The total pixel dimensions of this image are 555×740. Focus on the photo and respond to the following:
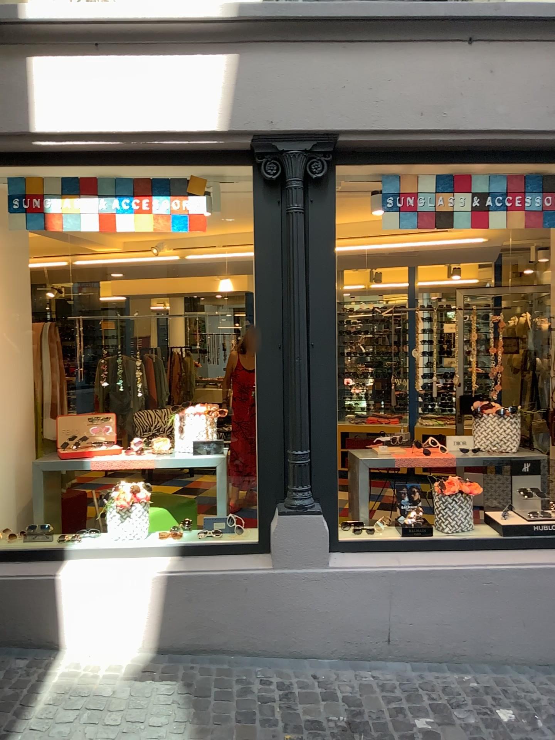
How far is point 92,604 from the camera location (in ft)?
10.8

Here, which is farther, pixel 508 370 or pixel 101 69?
pixel 508 370

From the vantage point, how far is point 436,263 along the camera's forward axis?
4984 millimetres

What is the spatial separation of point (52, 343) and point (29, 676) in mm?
2096

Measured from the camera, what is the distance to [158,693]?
2938mm

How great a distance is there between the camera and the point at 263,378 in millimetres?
3402

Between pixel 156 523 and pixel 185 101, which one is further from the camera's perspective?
pixel 156 523

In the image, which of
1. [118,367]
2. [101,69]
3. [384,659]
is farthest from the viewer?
[118,367]

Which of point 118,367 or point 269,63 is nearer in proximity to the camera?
point 269,63

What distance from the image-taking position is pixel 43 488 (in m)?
4.39

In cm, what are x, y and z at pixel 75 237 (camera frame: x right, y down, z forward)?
(-112, -72, 338)

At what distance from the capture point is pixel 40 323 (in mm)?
4207

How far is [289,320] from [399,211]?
2.81ft

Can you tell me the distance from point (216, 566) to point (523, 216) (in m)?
2.54

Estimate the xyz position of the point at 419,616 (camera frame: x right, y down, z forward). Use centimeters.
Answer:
(77, 135, 336)

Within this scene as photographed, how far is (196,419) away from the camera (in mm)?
4008

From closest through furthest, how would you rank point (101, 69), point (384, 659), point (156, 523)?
1. point (101, 69)
2. point (384, 659)
3. point (156, 523)

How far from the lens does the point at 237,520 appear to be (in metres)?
3.69

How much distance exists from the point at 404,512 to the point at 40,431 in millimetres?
2448

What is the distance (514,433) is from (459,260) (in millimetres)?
1591

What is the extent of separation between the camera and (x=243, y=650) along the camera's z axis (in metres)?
3.33

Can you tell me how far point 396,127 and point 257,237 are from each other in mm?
921

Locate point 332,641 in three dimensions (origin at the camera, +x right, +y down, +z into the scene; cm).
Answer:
(29, 149, 335)
